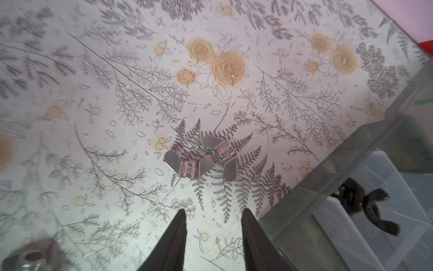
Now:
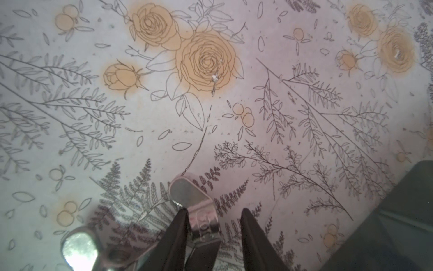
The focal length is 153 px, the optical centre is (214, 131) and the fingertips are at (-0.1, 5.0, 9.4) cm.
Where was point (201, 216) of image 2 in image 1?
[224, 147]
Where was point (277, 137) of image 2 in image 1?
[269, 109]
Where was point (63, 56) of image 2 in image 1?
[158, 66]
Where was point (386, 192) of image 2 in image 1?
[340, 144]
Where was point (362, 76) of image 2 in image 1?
[322, 75]
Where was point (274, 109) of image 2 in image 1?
[267, 93]
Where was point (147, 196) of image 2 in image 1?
[199, 138]
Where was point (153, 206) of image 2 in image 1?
[202, 143]
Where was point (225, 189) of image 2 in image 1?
[240, 137]
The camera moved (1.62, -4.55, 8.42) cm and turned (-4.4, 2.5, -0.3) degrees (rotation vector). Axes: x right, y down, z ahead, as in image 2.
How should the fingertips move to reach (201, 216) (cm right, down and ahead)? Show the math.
Same point in image 1: (224, 147)
Lens distortion: small
With the camera's turn undone = (224, 147) rotated by (4.4, -2.5, 0.3) degrees = (217, 135)
Parallax in y = 135 - 216 = -81 px
Pixels from centre = 135 - 131 = 4 px
Depth = (focal length · move down - pixels from centre · move ahead) / parallax = (153 · (-4.55) - 4 · 8.42) / (-81) = (-696.15 - 33.68) / (-81) = -729.83 / (-81) = 9.0 cm
Right of the camera ≈ -0.7 cm
Down from the camera ≈ 4.7 cm
From the fingertips = (right, down, depth) - fingertips = (-0.7, 4.7, 9.0) - (-0.1, 5.0, 9.4) = (-0.6, -0.3, -0.4) cm
Would closing now pinch that exact spot? yes
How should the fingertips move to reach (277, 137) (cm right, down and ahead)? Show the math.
Same point in image 1: (269, 109)
Lens distortion: small
With the camera's turn undone = (269, 109) rotated by (4.4, -2.5, 0.3) degrees = (262, 98)
Parallax in y = 98 - 137 = -39 px
Pixels from centre = 98 - 131 = -33 px
Depth = (focal length · move down - pixels from centre · move ahead) / parallax = (153 · (-4.55) - (-33) · 8.42) / (-39) = (-696.15 - (-277.86)) / (-39) = -418.29 / (-39) = 10.7 cm
Right of the camera ≈ 4.5 cm
Down from the camera ≈ 0.3 cm
From the fingertips = (right, down, depth) - fingertips = (4.5, 0.3, 10.7) - (-0.1, 5.0, 9.4) = (4.6, -4.7, 1.3) cm
Would closing now pinch that exact spot? no
